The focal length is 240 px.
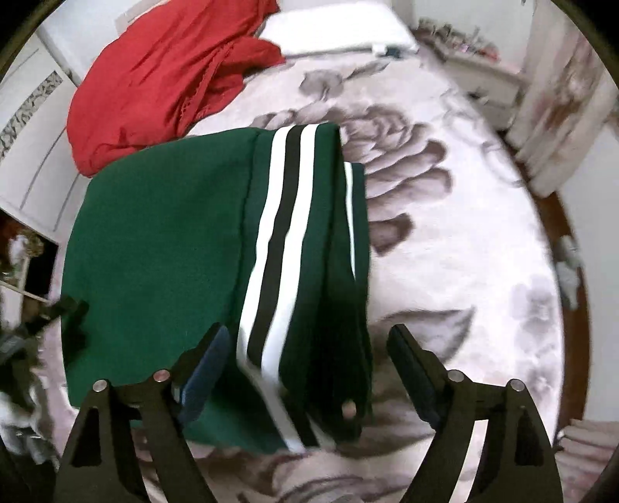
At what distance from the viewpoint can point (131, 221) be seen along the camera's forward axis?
0.509ft

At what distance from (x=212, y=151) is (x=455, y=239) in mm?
211

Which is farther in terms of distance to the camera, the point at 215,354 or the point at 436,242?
the point at 436,242

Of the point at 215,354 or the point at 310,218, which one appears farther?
the point at 310,218

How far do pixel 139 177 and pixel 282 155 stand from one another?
0.123m

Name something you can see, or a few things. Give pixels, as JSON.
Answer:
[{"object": "white pillow", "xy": [332, 30]}]

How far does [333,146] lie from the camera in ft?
0.523

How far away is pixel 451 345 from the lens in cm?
14.8

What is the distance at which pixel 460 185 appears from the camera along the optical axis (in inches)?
7.55

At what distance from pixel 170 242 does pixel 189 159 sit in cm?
6.8

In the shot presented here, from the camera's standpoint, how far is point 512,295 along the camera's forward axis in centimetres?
15.2

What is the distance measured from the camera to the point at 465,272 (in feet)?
0.543

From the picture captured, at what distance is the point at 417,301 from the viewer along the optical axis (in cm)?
16.5

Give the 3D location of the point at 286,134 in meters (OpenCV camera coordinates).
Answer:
(-0.017, -0.096, 0.167)

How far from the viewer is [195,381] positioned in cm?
7.4

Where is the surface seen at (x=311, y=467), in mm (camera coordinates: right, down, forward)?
(2, 154, 130)

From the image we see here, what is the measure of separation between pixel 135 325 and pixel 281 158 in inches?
6.48
